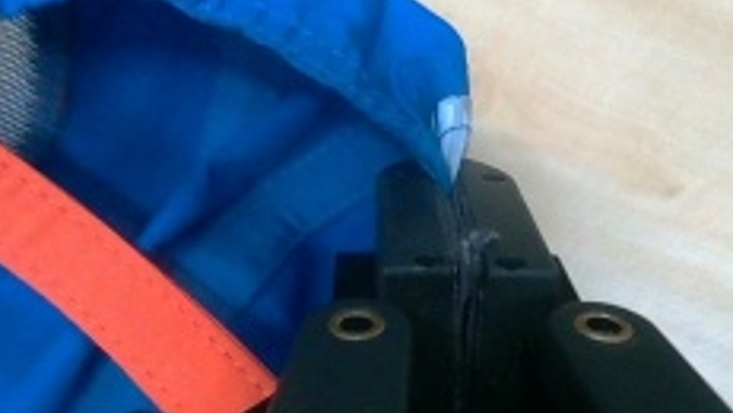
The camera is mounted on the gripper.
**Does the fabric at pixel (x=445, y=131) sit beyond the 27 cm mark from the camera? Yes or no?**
No

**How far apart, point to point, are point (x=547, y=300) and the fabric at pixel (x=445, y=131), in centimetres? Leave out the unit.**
3.9

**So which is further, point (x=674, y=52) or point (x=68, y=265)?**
point (x=674, y=52)

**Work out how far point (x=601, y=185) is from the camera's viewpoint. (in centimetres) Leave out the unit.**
17.7

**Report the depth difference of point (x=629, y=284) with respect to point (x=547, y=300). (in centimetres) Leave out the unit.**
8.8

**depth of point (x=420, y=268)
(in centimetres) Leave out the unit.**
8.0

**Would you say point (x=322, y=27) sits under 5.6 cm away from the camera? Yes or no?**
No

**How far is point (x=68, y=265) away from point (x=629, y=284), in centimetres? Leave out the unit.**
12.6

